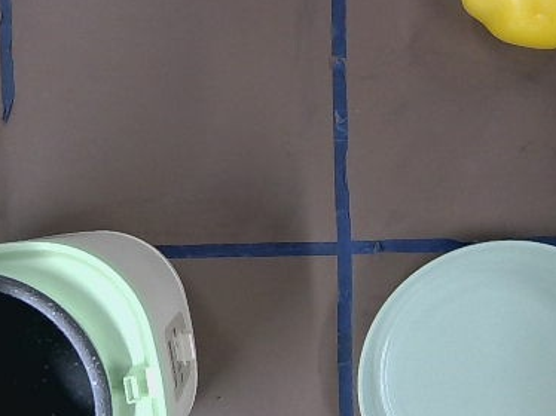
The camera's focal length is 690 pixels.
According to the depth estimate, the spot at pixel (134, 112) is 50.4cm from the camera.
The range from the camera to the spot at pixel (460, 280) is 48.5cm.
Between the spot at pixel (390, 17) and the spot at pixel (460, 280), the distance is 18.9cm.
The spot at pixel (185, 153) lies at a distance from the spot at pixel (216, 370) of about 16.2cm.
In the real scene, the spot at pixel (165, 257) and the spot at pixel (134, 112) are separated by 10.9cm, point to point.
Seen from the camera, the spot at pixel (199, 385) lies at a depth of 50.8cm.
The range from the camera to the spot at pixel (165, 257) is 50.6cm.
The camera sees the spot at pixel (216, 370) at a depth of 50.7cm.
